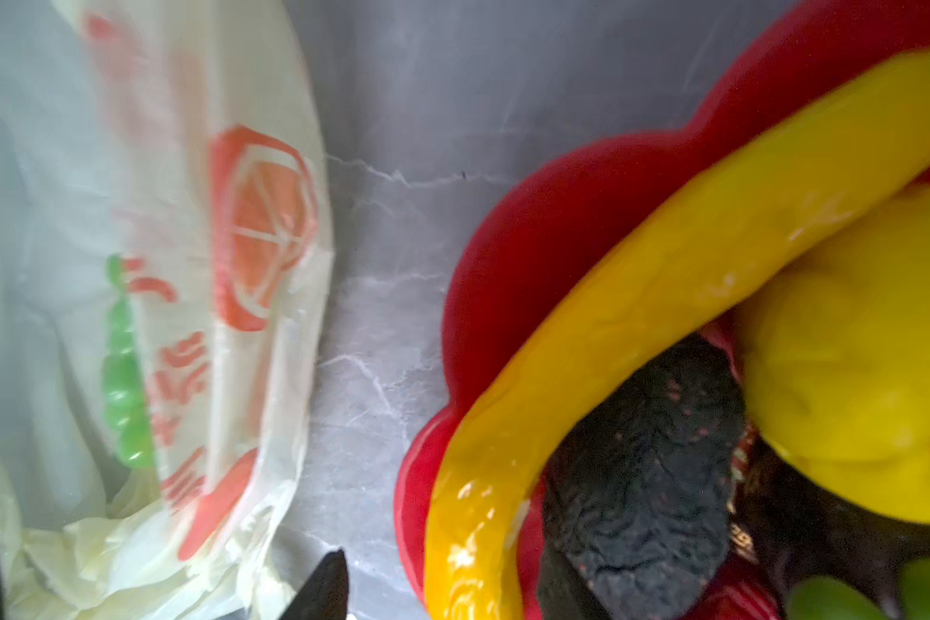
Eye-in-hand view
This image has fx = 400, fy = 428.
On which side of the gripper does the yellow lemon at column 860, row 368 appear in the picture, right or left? right
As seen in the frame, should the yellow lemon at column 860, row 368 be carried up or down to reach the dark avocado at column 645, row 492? down
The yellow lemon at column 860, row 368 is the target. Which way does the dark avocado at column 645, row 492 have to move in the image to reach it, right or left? right
